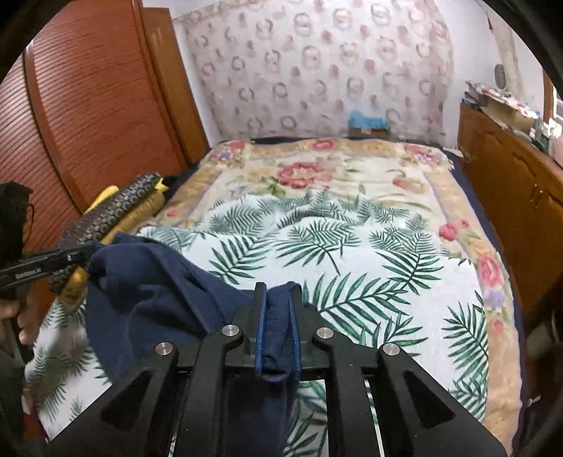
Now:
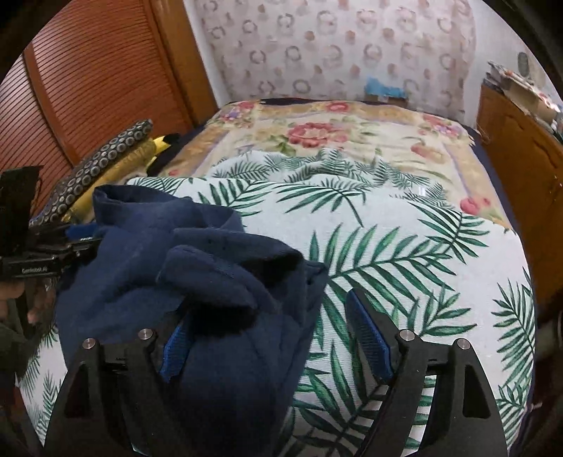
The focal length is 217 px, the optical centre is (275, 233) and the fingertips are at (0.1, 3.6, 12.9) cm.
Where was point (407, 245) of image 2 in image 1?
[372, 286]
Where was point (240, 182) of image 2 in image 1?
[245, 240]
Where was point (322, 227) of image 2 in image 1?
[310, 277]
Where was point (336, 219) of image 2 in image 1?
[320, 270]
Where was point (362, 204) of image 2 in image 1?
[340, 257]
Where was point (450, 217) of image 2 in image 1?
[409, 260]
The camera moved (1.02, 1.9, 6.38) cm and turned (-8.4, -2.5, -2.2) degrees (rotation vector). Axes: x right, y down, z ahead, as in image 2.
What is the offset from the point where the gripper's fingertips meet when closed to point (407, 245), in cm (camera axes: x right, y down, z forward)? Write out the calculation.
Same point in image 1: (372, 286)
Lens distortion: too large to triangulate
Estimated depth ~ 13.2 cm
Right of the camera ~ 9.3 cm
Down from the camera ~ 0.8 cm
Offset = (right, down, depth) - fingertips = (9.3, 0.8, 13.2) - (0.1, 3.6, 12.9) = (9.2, -2.8, 0.3) cm
Would closing now pinch that exact spot? no
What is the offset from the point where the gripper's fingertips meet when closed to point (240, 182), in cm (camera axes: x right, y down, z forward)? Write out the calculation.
Same point in image 1: (245, 240)
Lens distortion: too large to triangulate
Estimated depth ~ 21.4 cm
Right of the camera ~ -3.6 cm
Down from the camera ~ -5.1 cm
Offset = (right, down, depth) - fingertips = (-3.6, -5.1, 21.4) - (0.1, 3.6, 12.9) = (-3.7, -8.7, 8.5) cm
Would closing now pinch that exact spot? no
